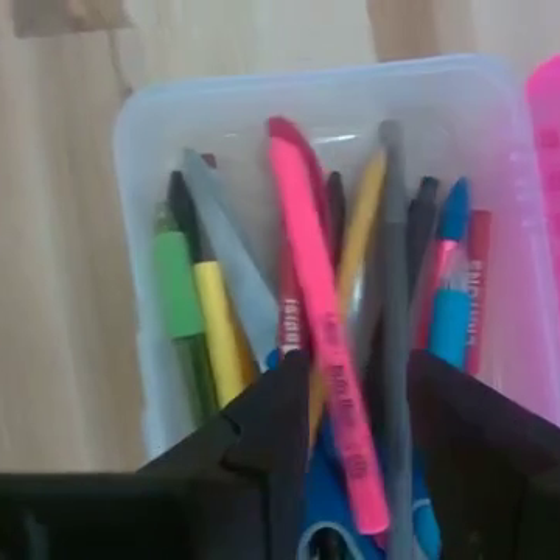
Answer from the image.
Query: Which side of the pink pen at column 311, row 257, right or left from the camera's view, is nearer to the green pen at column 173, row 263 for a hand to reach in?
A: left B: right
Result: A
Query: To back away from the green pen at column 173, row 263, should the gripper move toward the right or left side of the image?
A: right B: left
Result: A
